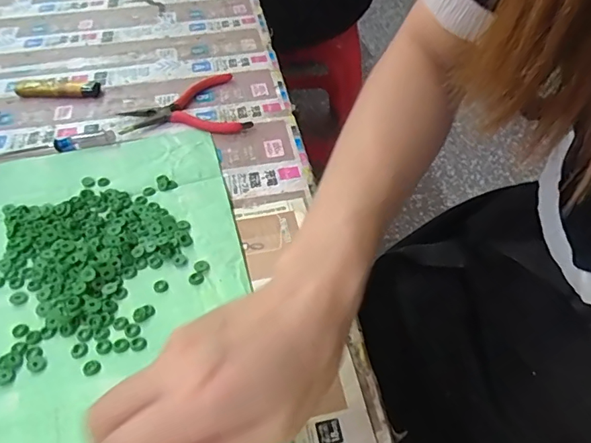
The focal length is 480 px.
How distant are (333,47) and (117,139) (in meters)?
1.034

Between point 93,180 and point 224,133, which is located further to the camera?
point 224,133

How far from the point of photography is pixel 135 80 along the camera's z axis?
0.498 m

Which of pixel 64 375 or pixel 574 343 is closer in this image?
pixel 64 375

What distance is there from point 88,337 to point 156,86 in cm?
28.7

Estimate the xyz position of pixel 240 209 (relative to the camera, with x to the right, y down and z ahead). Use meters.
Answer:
(-0.042, -0.009, 0.368)

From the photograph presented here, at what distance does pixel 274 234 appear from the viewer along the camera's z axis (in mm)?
352

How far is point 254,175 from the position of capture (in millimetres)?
397

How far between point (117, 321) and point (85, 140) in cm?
18.8

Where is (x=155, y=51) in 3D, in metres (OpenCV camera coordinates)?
(-0.157, -0.191, 0.536)

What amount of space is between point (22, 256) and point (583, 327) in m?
0.379

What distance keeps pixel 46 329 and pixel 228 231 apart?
13.1 cm

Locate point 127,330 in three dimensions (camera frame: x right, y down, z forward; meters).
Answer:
(-0.104, 0.067, 0.296)

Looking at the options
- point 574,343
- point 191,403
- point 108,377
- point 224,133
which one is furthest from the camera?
point 224,133

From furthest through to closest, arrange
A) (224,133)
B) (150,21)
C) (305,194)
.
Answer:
(150,21), (224,133), (305,194)

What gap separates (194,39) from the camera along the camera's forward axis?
560mm

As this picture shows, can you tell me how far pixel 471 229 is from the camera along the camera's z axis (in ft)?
1.374

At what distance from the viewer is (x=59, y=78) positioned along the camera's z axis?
485 millimetres

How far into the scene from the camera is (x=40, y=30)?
56.4cm

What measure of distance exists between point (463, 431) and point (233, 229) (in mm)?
222

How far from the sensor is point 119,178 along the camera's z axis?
38.9cm

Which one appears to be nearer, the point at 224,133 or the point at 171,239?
the point at 171,239

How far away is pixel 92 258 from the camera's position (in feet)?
1.078
